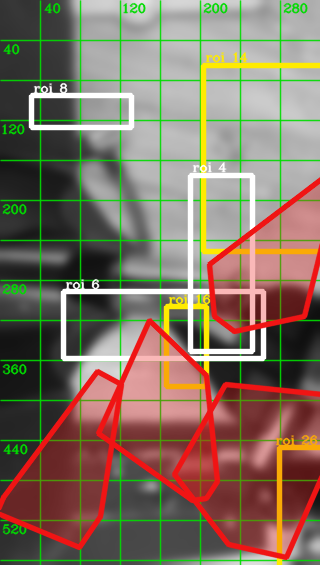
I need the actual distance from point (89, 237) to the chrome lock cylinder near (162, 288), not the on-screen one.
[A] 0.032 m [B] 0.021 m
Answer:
A
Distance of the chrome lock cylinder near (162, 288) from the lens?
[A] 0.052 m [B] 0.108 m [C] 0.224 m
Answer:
B
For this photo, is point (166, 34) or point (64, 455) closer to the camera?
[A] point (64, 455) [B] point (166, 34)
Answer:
A
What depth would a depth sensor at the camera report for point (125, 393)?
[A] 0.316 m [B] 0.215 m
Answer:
A
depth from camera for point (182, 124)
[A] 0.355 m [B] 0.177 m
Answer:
A
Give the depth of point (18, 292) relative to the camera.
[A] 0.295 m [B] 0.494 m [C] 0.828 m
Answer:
A
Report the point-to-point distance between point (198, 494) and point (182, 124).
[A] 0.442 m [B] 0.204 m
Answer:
A
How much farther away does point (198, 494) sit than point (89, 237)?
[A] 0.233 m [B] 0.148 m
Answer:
A
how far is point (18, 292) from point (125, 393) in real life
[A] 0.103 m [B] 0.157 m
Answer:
B
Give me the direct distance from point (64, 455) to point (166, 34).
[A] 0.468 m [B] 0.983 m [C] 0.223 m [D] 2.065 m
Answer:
A
